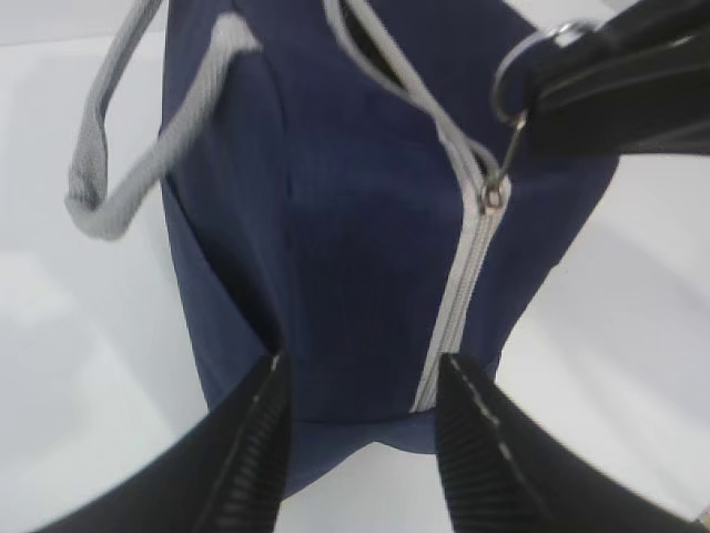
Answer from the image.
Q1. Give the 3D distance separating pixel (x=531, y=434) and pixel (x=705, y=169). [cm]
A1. Looks like 65.6 cm.

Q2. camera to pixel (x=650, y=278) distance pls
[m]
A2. Looks like 0.483 m.

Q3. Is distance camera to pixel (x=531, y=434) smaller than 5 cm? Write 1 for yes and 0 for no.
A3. 0

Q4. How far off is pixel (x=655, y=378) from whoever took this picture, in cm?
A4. Roughly 41.6 cm.

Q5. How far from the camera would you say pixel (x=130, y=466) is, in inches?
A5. Approximately 11.7 in.

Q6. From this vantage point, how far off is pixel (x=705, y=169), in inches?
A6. 24.3 in or so.

